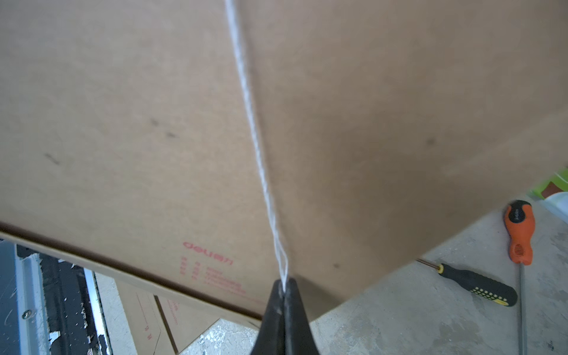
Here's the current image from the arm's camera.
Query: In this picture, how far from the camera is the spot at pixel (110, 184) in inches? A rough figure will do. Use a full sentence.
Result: The spot at pixel (110, 184) is at a depth of 3 inches.
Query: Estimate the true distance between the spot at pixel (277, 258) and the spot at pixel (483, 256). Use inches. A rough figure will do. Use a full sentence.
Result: The 3D distance between the spot at pixel (277, 258) and the spot at pixel (483, 256) comes to 17 inches.
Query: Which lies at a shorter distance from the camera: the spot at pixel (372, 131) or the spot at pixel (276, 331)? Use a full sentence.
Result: Depth-wise, of the spot at pixel (372, 131) and the spot at pixel (276, 331), the nearer is the spot at pixel (372, 131).
